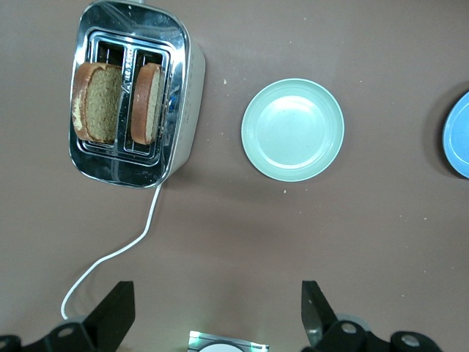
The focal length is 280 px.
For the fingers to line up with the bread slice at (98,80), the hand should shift 16.8 centimetres left.
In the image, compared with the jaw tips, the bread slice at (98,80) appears higher.
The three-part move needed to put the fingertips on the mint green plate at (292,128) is 11.9 centimetres right, 12.7 centimetres up and 41.4 centimetres forward.
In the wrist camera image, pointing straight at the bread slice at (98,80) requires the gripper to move up.
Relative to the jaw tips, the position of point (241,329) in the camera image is lower.
